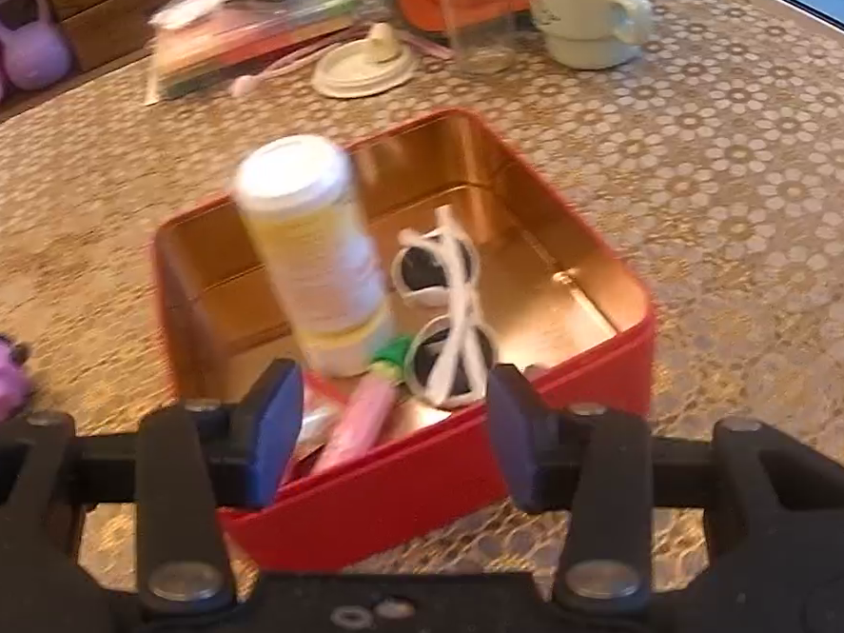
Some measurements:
the upright white bottle grip opening: 4.4 centimeters
farther from camera (the upright white bottle vs the red tin): the upright white bottle
